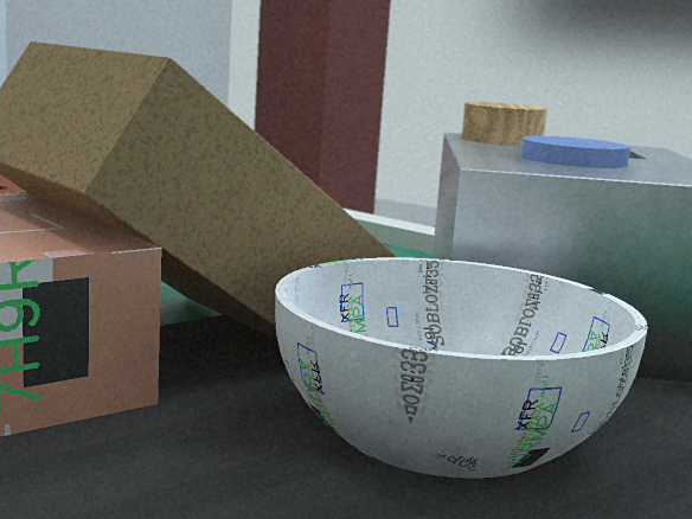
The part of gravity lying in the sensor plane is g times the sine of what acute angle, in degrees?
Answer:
77 deg.
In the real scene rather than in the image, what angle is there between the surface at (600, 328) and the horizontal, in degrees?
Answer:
82 deg.
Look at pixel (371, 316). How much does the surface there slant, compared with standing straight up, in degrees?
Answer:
21 deg.
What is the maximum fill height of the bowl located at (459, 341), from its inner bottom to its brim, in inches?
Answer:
1.4 inches.
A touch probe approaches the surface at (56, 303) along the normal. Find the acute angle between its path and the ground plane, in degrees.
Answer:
0 deg.
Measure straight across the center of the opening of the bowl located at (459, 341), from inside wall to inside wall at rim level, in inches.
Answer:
4.2 inches.
